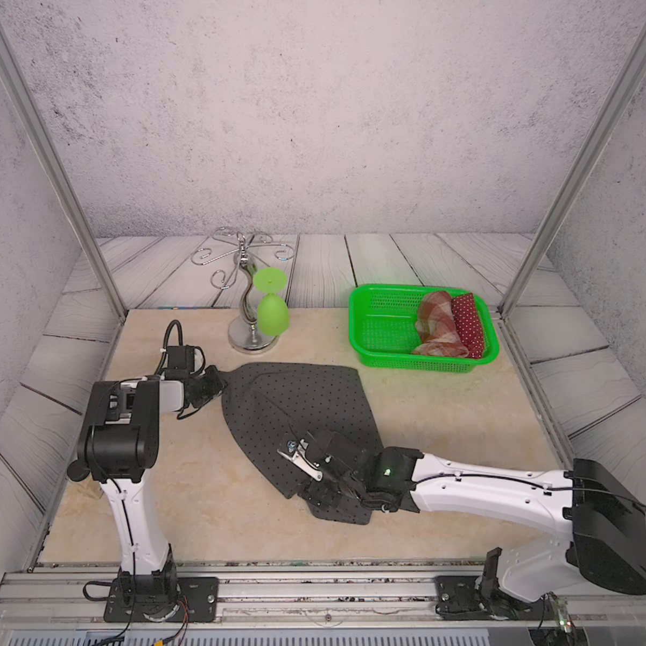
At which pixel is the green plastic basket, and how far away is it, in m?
(383, 332), 1.179 m
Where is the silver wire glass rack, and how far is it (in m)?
(245, 337), 1.167 m
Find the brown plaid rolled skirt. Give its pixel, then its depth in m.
(436, 324), 1.062 m
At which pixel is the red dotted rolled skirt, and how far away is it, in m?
(467, 323), 1.071 m
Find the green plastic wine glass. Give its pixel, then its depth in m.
(272, 317), 0.991 m
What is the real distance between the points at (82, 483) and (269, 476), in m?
0.379
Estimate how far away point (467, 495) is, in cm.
50.7
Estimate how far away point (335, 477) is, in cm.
59.8
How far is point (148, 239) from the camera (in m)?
1.087
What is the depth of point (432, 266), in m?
1.162
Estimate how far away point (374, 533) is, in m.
0.825
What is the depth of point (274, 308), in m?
0.962
